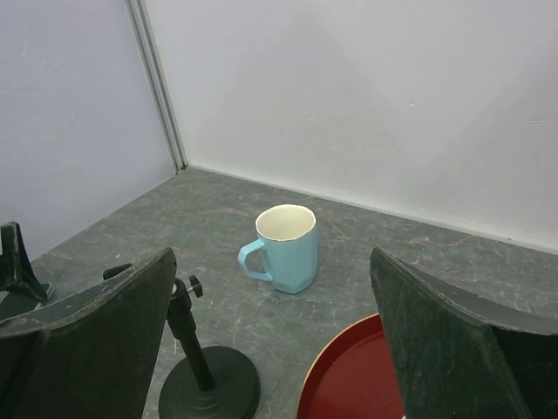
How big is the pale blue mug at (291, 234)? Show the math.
Physical size ≈ 11.6 cm
Edges: (269, 281), (304, 207)
Size in pixels = √((304 − 269)² + (281 − 207)²) = 82 px
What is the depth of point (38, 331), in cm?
6.8
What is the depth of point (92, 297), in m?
0.093
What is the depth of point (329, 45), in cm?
57.9
